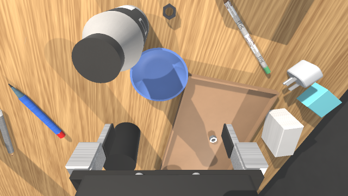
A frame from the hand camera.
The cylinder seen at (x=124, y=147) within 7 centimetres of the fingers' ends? No.
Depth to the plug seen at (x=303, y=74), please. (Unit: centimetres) 24.7
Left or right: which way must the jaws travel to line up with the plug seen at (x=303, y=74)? right
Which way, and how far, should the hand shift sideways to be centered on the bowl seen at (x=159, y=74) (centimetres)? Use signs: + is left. +1.6
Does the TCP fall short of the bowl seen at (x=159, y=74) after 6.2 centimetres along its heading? Yes.
